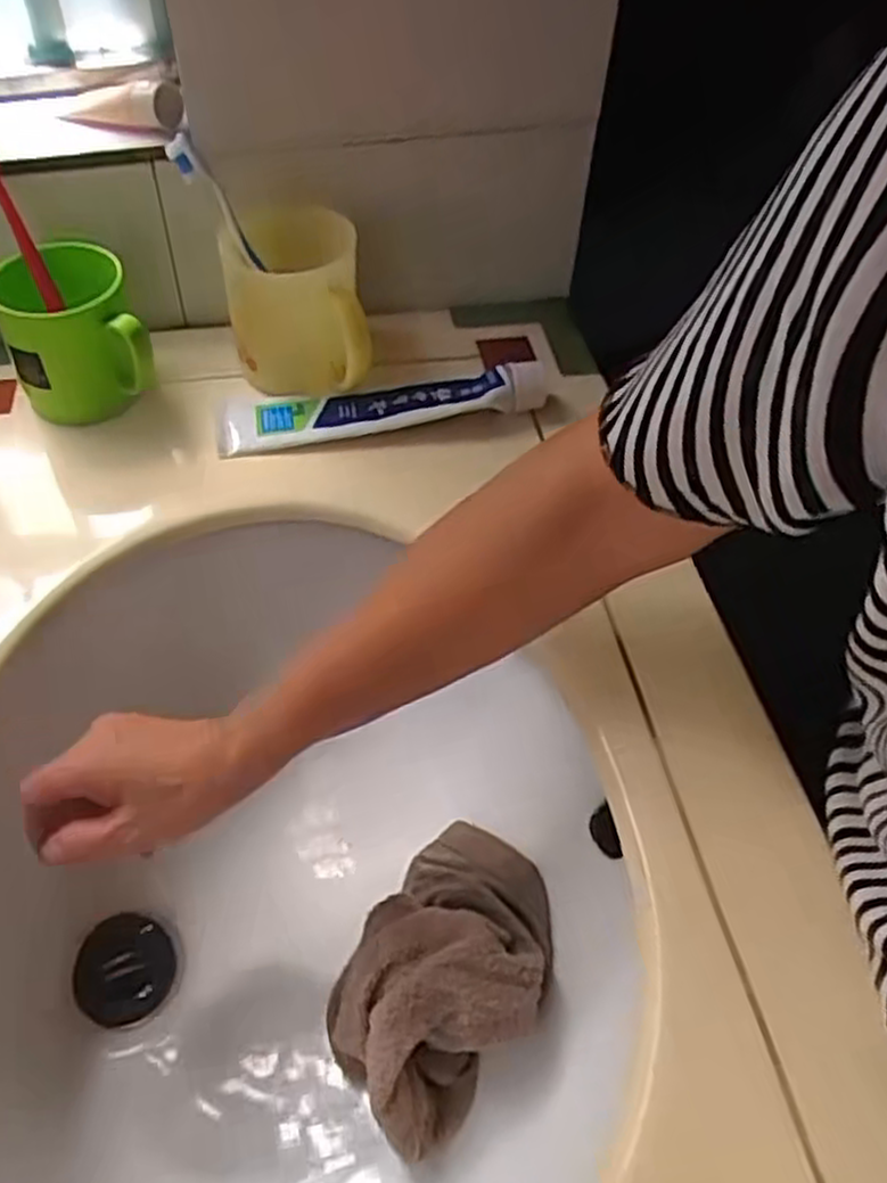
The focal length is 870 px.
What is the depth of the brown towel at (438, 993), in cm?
44.8
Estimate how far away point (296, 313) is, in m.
0.536
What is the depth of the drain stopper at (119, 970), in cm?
52.8
